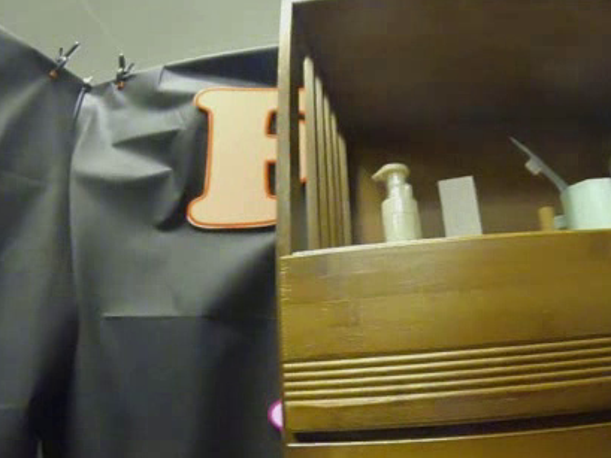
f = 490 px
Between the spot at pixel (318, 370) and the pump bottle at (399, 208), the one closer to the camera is the spot at pixel (318, 370).
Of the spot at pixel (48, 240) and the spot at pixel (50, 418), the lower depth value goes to the spot at pixel (50, 418).
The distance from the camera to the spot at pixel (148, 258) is 723 mm.
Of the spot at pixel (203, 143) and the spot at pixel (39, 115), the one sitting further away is the spot at pixel (203, 143).
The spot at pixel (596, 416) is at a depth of 251 mm.
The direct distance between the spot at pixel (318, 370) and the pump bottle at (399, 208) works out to 358 mm.
